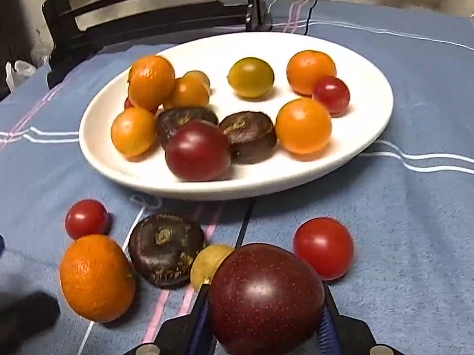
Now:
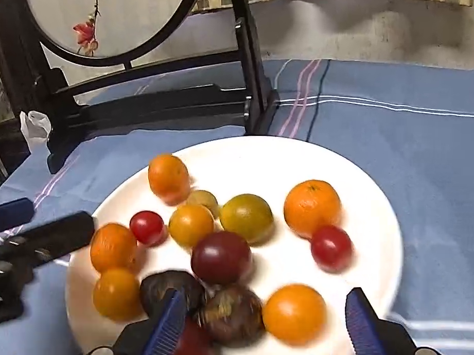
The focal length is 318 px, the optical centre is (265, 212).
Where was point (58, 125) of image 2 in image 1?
[61, 45]
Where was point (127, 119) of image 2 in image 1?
[131, 34]
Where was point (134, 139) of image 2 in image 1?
[135, 52]
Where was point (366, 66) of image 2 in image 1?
[351, 5]
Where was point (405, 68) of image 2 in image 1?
[387, 8]
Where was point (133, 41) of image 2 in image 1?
out of view
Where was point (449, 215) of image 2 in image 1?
[428, 94]
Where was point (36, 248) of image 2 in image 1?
moved
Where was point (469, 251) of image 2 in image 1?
[448, 116]
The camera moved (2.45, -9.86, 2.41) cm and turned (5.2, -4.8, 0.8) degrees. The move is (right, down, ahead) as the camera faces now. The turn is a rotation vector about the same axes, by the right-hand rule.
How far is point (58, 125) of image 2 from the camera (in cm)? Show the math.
In image 1: (61, 45)
Lens distortion: too large to triangulate
Depth by eye ≈ 43.1 cm
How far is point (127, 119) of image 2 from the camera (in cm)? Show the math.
In image 1: (131, 34)
Lens distortion: too large to triangulate
Depth by eye ≈ 42.3 cm
